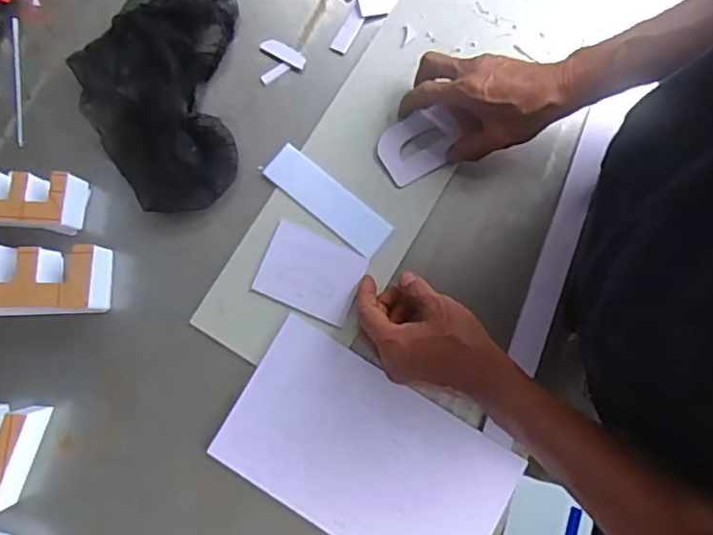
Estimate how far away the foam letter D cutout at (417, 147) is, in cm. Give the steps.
Edges: (381, 165), (457, 123)
True size ~ 8.3 cm
Size in pixels = sqrt((457 - 381)**2 + (165 - 123)**2) = 87 px
Focal length ~ 600 px
Distance from the camera = focal length * true size / size in pixels = 600 * 8.3 / 87 = 57.2 cm
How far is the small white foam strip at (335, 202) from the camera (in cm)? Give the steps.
Edges: (273, 157), (382, 245)
True size ~ 13.5 cm
Size in pixels = sqrt((382 - 273)**2 + (245 - 157)**2) = 140 px
Distance from the camera = focal length * true size / size in pixels = 600 * 13.5 / 140 = 57.9 cm
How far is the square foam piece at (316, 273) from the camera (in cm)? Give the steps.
Edges: (264, 253), (354, 293)
True size ~ 9.1 cm
Size in pixels = sqrt((354 - 264)**2 + (293 - 253)**2) = 98 px
Distance from the camera = focal length * true size / size in pixels = 600 * 9.1 / 98 = 55.7 cm
